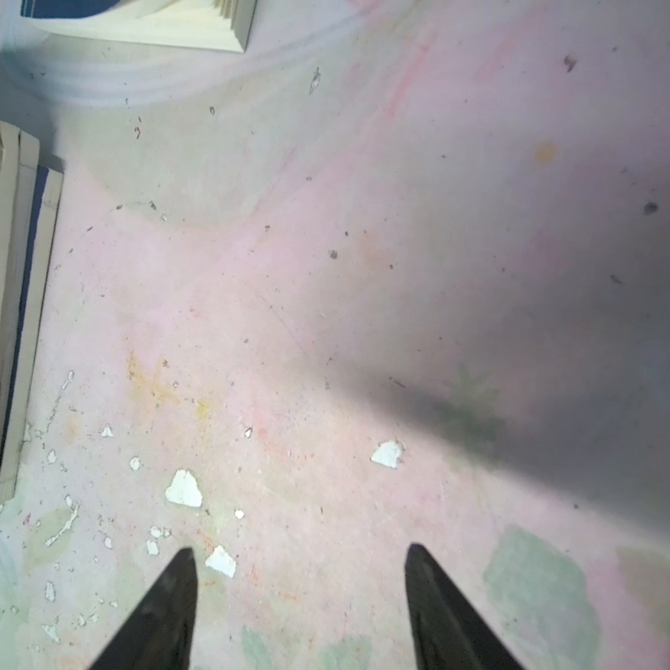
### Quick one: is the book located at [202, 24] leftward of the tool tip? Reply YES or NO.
YES

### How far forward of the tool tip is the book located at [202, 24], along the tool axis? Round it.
13 centimeters

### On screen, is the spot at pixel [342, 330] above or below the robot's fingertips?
above

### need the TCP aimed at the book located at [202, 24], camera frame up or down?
up

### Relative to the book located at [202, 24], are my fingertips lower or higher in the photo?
lower

